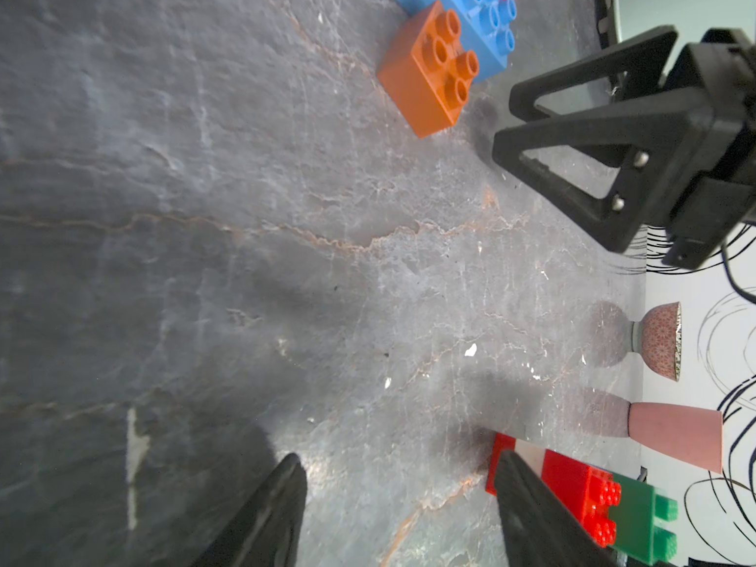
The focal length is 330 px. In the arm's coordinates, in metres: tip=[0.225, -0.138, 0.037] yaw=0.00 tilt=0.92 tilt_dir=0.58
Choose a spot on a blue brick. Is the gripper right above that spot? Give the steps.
Blue brick: at (492, 12)
Going straight down, the gripper lands at: (335, 429)
Gap right in the image ≈ 0.072 m
Gap up in the image ≈ 0.163 m
Image right, in the arm's axes = (cos(yaw), sin(yaw)) = (cos(0.00), sin(0.00)) = (1.000, 0.000)
Image up, in the arm's axes = (-sin(yaw), cos(yaw)) = (0.000, 1.000)
Move = gap right * image right + gap up * image up = 0.072 * (1.000, 0.000) + 0.163 * (0.000, 1.000) = (0.072, 0.163) m
Target = tip + move = (0.225, -0.138) + (0.072, 0.163) = (0.297, 0.025) m
Length of the move = sqrt(0.072^2 + 0.163^2) = 0.178 m
Lined up (within 0.02 m)? 0.178 >= 0.02, so no
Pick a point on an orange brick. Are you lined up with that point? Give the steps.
Orange brick: at (426, 71)
Going straight down, the gripper lands at: (335, 429)
Gap right in the image ≈ 0.028 m
Gap up in the image ≈ 0.121 m
Image right, in the arm's axes = (cos(yaw), sin(yaw)) = (cos(0.00), sin(0.00)) = (1.000, 0.000)
Image up, in the arm's axes = (-sin(yaw), cos(yaw)) = (0.000, 1.000)
Move = gap right * image right + gap up * image up = 0.028 * (1.000, 0.000) + 0.121 * (0.000, 1.000) = (0.028, 0.121) m
Target = tip + move = (0.225, -0.138) + (0.028, 0.121) = (0.253, -0.017) m
Length of the move = sqrt(0.028^2 + 0.121^2) = 0.124 m
Lined up (within 0.02 m)? 0.124 >= 0.02, so no
